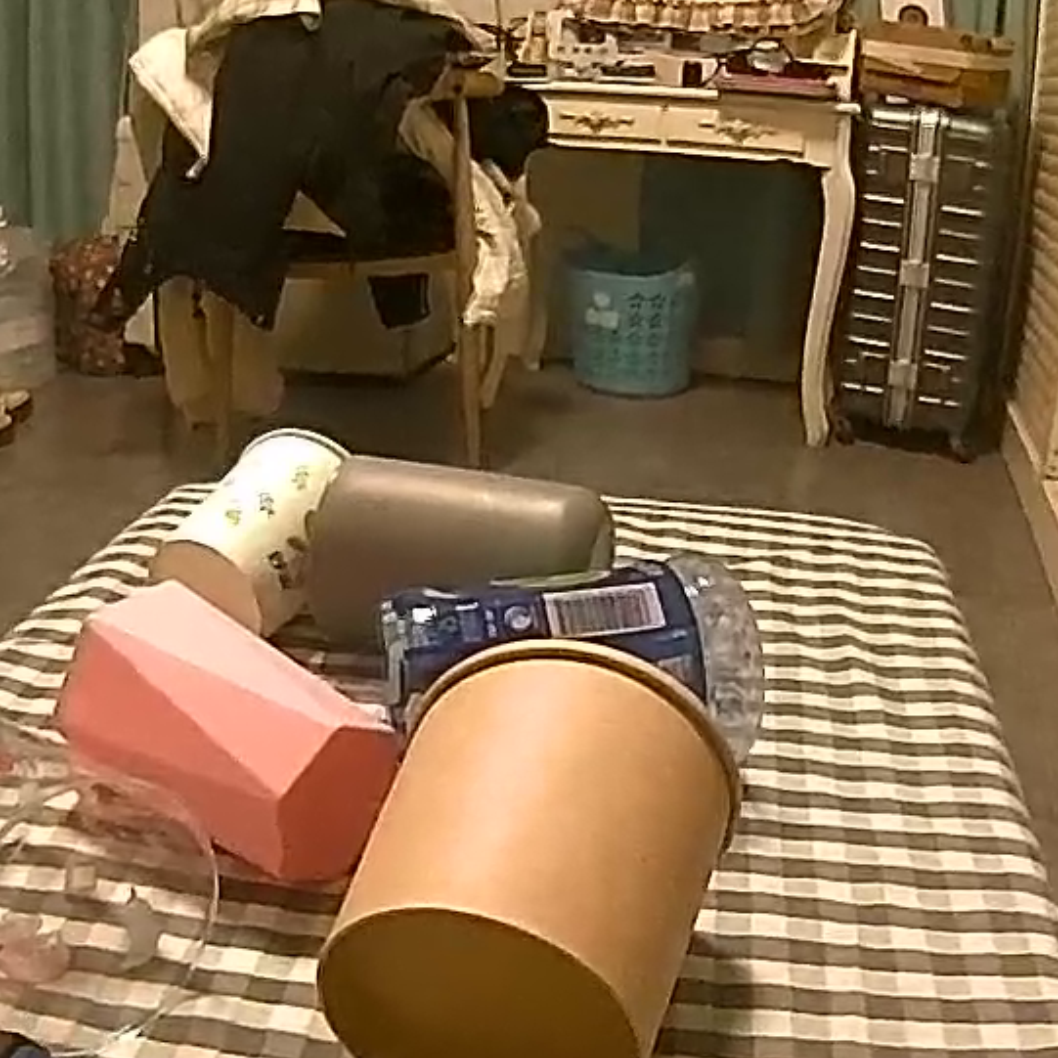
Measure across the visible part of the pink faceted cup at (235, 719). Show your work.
Actual span ~ 5.6 cm
Endpoints: (175, 817), (278, 652)
Span in the image = sqrt((278 - 175)**2 + (817 - 652)**2) = 195 px
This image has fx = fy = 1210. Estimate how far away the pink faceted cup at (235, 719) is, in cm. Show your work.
Distance = focal length * actual span / span in the image = 1210 * 5.6 / 195 = 34.7 cm
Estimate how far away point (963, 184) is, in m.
2.10
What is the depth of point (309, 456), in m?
0.47
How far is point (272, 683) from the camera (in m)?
0.33
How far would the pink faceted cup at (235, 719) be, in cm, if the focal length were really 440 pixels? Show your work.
Distance = focal length * actual span / span in the image = 440 * 5.6 / 195 = 12.6 cm
